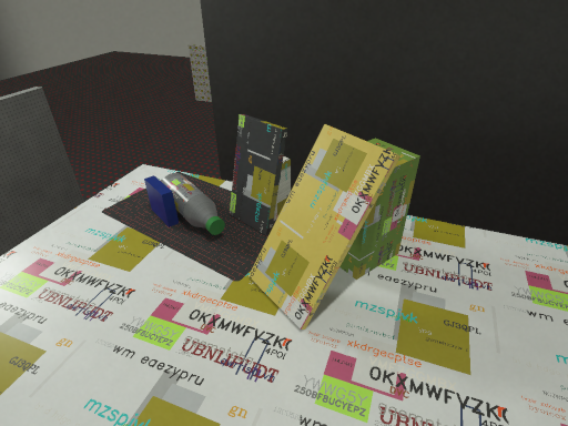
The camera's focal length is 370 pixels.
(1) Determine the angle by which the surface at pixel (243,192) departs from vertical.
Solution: 13 degrees
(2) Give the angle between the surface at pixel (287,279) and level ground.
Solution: 56 degrees
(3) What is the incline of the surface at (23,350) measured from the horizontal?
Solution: 0 degrees
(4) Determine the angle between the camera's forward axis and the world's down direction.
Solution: 56 degrees
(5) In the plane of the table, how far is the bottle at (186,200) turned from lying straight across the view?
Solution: 52 degrees
